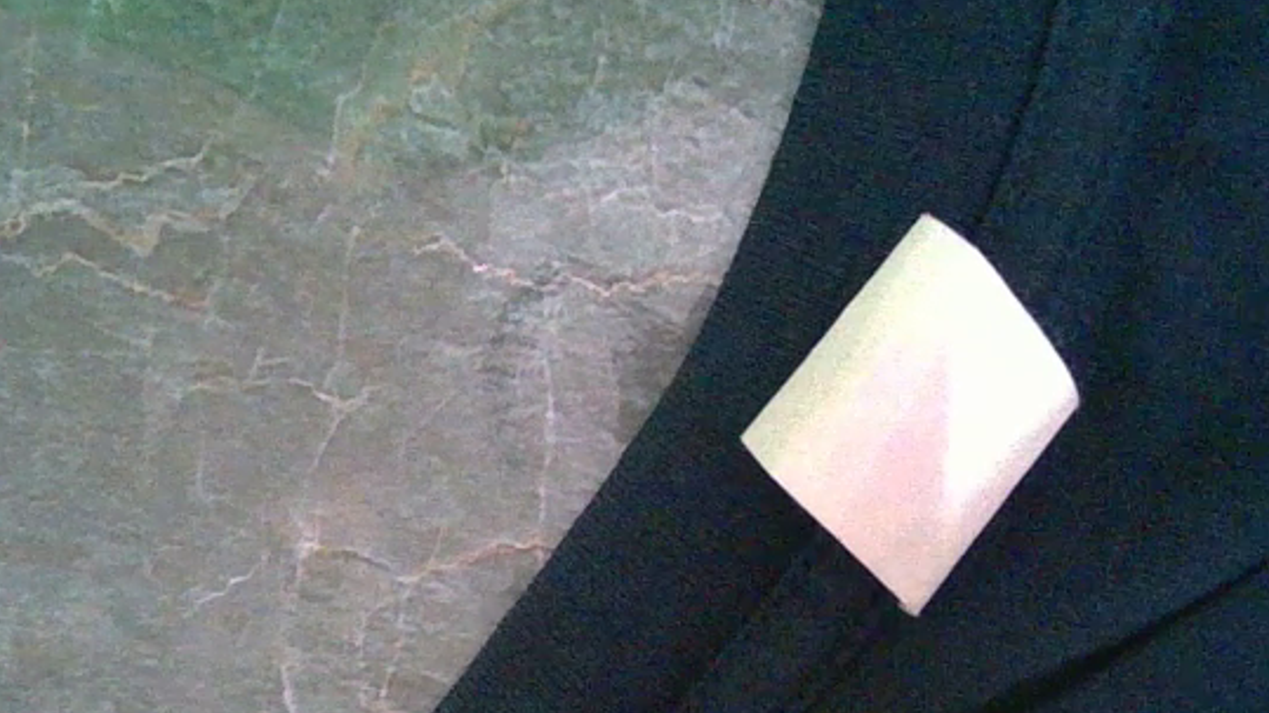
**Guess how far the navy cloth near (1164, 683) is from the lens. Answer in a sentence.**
From the viewpoint of this photo, the navy cloth near (1164, 683) is 0.086 m away.

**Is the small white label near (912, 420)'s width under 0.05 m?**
Yes

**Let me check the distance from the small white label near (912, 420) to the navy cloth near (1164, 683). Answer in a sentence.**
The Euclidean distance from the small white label near (912, 420) to the navy cloth near (1164, 683) measures 0.036 m.

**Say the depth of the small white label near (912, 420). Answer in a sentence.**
The distance between the camera and the small white label near (912, 420) comes out to 0.080 m.

